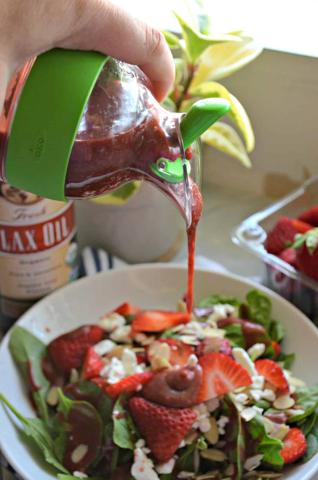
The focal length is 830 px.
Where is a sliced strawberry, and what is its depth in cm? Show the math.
Position in the image: (161, 426)
Edge pixels: (130, 398), (179, 443)
Apparent span = sqrt((179 - 130)^2 + (443 - 398)^2) = 67 px
Actual span ≈ 3.1 cm
Depth = focal length * actual span / apparent span = 830 * 3.1 / 67 = 38.4 cm
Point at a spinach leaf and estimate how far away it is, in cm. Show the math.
Position in the image: (31, 365)
Edge pixels: (17, 325), (48, 423)
Apparent span = sqrt((48 - 17)^2 + (423 - 325)^2) = 103 px
Actual span ≈ 5.3 cm
Depth = focal length * actual span / apparent span = 830 * 5.3 / 103 = 42.7 cm
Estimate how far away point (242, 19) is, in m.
0.571
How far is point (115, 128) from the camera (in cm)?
29.4
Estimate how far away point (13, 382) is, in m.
0.424
